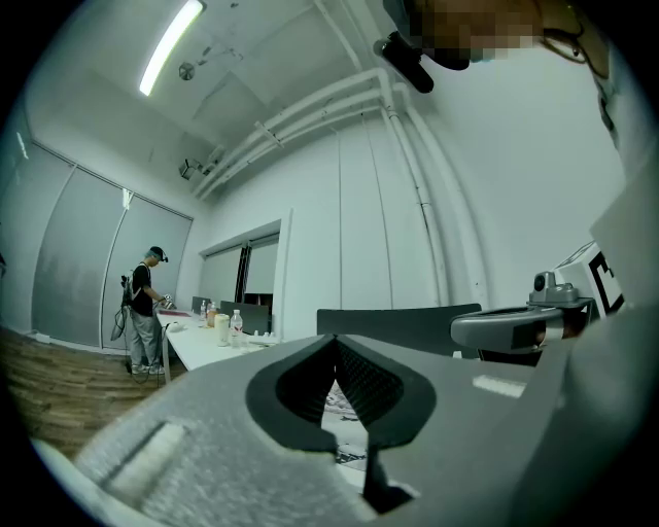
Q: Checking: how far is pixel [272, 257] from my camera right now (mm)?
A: 1590
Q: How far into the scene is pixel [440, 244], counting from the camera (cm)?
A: 70
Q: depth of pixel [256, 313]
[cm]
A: 110
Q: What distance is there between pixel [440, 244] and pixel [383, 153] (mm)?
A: 860
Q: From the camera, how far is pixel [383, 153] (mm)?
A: 1066
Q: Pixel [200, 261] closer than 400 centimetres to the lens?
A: Yes.
